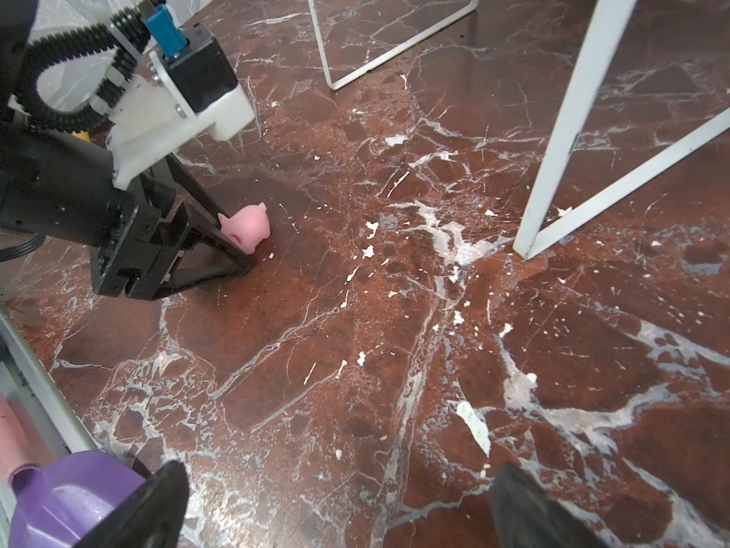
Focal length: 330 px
### From the tips of the fingers, how far forward along the approach axis is the pink pig in centimetres? No need to be exact.
20 cm

### For alignment with the pink pig, would you move the gripper left or right?
left

